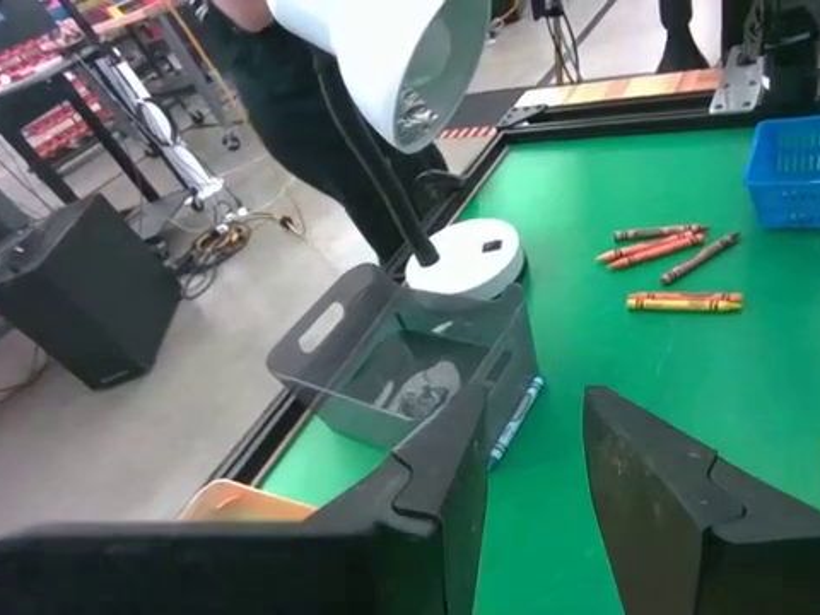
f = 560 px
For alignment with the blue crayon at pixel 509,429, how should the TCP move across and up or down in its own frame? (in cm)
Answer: 0.7cm right, 17.4cm down.
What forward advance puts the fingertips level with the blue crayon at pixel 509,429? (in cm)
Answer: 27.3cm.
